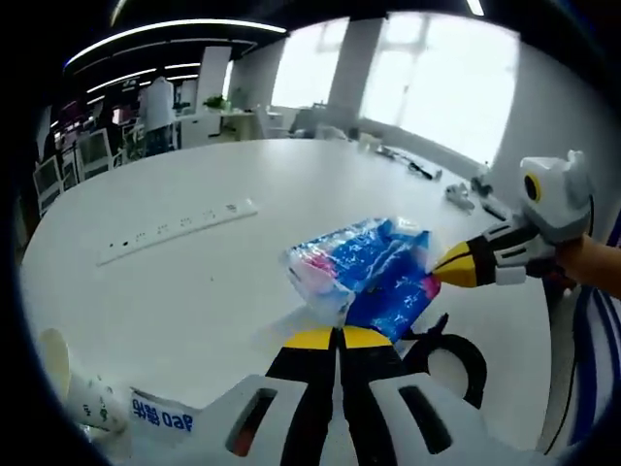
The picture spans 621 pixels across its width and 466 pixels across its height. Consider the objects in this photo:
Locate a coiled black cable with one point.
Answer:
(448, 354)

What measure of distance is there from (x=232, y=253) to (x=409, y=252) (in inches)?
8.17

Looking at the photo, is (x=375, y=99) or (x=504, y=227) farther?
(x=375, y=99)

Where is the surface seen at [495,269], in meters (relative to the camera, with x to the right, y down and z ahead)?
(0.147, 0.027, 0.139)

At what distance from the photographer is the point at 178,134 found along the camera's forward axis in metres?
1.802

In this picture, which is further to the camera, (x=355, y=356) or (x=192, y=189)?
(x=192, y=189)

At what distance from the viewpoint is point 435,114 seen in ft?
5.554

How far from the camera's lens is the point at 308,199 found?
403mm

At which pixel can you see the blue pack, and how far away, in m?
(374, 277), 0.151 m

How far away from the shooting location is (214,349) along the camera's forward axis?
0.140m

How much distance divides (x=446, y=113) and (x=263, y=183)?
2164 mm

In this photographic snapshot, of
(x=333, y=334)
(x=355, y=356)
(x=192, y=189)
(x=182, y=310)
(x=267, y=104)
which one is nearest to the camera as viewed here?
(x=355, y=356)

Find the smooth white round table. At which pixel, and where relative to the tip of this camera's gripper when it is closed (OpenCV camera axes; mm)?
[213, 272], offset (-133, -12, 85)

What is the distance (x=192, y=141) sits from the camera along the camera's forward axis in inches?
79.20

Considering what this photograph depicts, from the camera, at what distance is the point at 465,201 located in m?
0.616

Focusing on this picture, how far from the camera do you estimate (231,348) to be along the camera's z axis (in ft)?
0.482

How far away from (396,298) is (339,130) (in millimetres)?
1954

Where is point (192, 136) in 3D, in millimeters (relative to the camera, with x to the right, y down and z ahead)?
(-1790, -1336, 1978)

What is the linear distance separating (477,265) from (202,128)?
9.826 feet

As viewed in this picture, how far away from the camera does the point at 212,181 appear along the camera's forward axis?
401 mm
